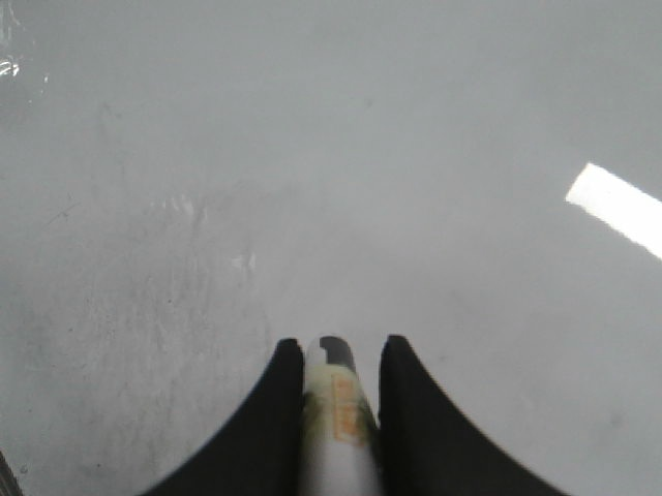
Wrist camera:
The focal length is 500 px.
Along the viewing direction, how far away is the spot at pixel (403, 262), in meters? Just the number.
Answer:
0.22
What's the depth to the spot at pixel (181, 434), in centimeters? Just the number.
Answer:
23
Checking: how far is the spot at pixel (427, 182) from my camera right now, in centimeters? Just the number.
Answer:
23
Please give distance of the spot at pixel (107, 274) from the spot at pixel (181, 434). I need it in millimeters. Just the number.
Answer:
93
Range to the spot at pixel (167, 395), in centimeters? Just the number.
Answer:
23
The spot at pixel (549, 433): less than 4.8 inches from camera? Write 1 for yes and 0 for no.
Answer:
0
